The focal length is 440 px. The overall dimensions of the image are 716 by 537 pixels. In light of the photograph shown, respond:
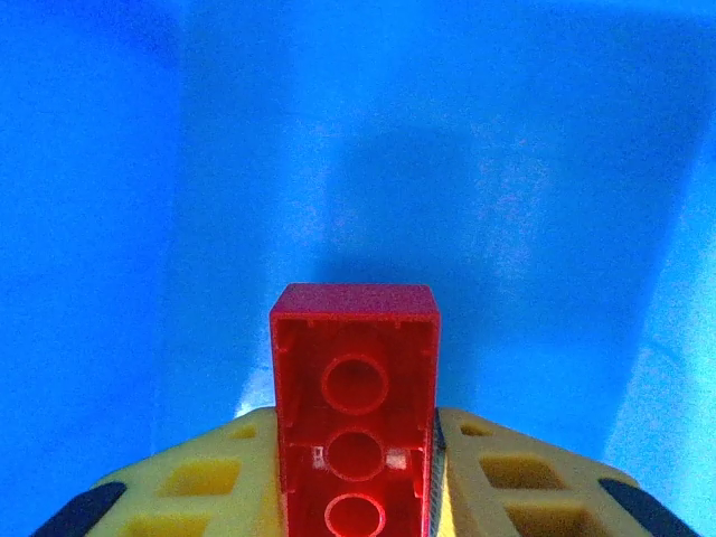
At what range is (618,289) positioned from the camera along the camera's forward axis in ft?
0.348

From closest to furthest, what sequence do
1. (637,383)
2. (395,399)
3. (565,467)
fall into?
(565,467), (395,399), (637,383)

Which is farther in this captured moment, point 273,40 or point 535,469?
point 273,40

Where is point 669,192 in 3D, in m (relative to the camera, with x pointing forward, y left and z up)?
(0.101, -0.073, 0.018)

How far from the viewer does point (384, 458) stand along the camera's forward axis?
8.6 centimetres

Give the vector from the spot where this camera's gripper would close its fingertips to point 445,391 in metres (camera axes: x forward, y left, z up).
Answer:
(0.024, -0.023, 0.003)

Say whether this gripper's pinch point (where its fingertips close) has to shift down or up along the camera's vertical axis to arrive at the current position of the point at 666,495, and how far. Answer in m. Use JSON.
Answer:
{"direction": "down", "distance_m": 0.023}

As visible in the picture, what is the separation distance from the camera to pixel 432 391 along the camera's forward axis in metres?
0.084

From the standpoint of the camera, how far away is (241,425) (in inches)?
3.19

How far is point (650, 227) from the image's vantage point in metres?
0.103

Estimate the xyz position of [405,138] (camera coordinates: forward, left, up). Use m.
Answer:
(0.104, -0.013, 0.031)

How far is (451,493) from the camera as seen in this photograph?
6.6 centimetres

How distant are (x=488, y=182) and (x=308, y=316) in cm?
5.5

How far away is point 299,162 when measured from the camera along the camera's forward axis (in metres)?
0.108

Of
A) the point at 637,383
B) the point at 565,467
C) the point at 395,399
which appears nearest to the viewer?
the point at 565,467

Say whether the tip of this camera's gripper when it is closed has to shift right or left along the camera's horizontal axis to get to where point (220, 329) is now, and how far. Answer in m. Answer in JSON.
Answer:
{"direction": "left", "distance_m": 0.037}

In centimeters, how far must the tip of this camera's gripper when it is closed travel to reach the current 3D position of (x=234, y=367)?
4.5

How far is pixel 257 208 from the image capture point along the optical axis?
111 mm

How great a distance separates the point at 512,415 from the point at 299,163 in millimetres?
86

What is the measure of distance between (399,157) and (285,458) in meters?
0.071

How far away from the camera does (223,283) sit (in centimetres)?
11.6

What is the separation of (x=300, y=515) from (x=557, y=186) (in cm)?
9.3

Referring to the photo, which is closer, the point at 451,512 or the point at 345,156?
the point at 451,512

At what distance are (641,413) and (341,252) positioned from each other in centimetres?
8.8

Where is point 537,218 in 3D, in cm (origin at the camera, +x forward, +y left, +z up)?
(10.5, -4.4, 1.2)

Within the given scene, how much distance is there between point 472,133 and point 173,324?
0.091 metres

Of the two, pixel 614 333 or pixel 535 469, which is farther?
pixel 614 333
